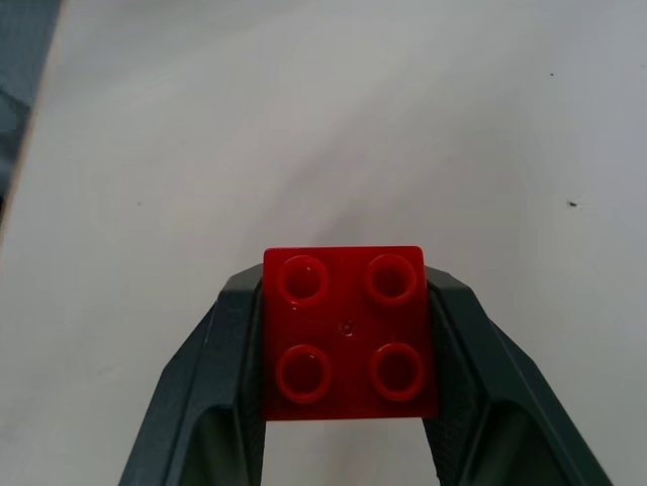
* **which nearer the surface at (360, 335) vs the surface at (334, 206):** The surface at (360, 335)
* **camera range to the surface at (376, 207):** 158 millimetres
* **true distance the surface at (385, 116) to the surface at (360, 335):** 130 millimetres
* **sensor-to-surface at (92, 370) distance:** 129 millimetres
* **the surface at (381, 195) distance from lens:** 160 millimetres
* **estimated depth of the surface at (385, 116):** 180 millimetres
* **straight-line distance the surface at (92, 370) to the surface at (334, 206):** 102 millimetres
